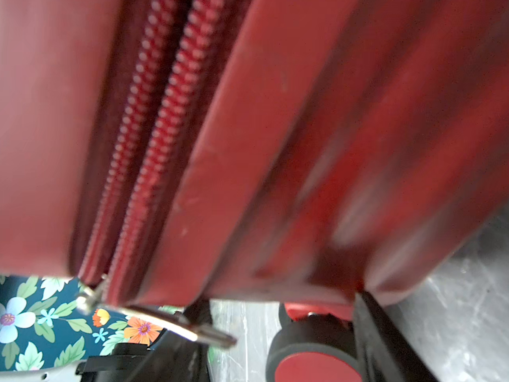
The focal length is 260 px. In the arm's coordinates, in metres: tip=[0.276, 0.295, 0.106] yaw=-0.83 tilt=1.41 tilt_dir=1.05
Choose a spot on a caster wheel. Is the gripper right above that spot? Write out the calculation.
Caster wheel: at (313, 372)
Going straight down, the gripper lands at: (440, 330)
Gap right in the picture ≈ -0.034 m
Gap up in the picture ≈ -0.014 m
Picture right, in the arm's axes = (cos(yaw), sin(yaw)) = (cos(-0.83), sin(-0.83)) = (0.675, -0.738)
Picture up, in the arm's axes = (-sin(yaw), cos(yaw)) = (0.738, 0.675)
Move = gap right · picture right + gap up · picture up = -0.034 · (0.675, -0.738) + (-0.014) · (0.738, 0.675) = (-0.033, 0.016) m
Target = tip + move = (0.276, 0.295) + (-0.033, 0.016) = (0.243, 0.311) m
Length of the move = √((-0.033)² + 0.016²) = 0.037 m
Lined up (within 0.02 m)? 0.037 ≥ 0.02, so no
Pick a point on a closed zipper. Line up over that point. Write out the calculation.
Closed zipper: at (165, 89)
Going straight down, the gripper lands at: (440, 330)
Gap right in the picture ≈ 0.055 m, after correcting for the viewing angle (in raw pixels, the point is left of the landing spot)
Gap up in the picture ≈ 0.014 m
Picture right, in the arm's axes = (cos(yaw), sin(yaw)) = (cos(-0.83), sin(-0.83)) = (0.675, -0.738)
Picture up, in the arm's axes = (-sin(yaw), cos(yaw)) = (0.738, 0.675)
Move = gap right · picture right + gap up · picture up = 0.055 · (0.675, -0.738) + 0.014 · (0.738, 0.675) = (0.047, -0.031) m
Target = tip + move = (0.276, 0.295) + (0.047, -0.031) = (0.323, 0.264) m
Length of the move = √(0.047² + (-0.031)²) = 0.056 m
Lined up already (within 0.02 m)? 0.056 ≥ 0.02, so no
